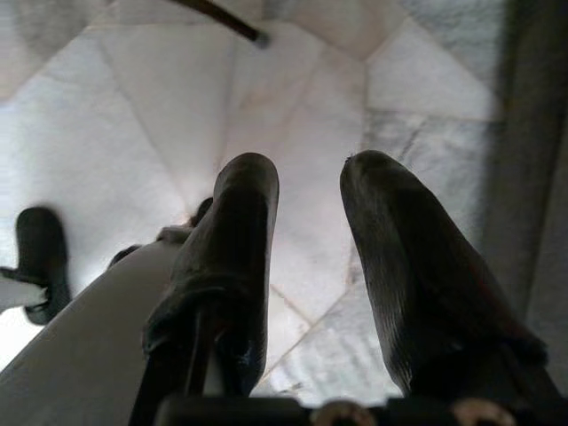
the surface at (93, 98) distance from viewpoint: 595 millimetres
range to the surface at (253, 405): 56 millimetres
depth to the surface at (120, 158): 606 millimetres
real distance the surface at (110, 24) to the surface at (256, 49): 240 millimetres
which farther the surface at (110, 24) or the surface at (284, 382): The surface at (284, 382)
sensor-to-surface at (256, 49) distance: 618 millimetres
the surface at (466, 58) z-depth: 665 millimetres
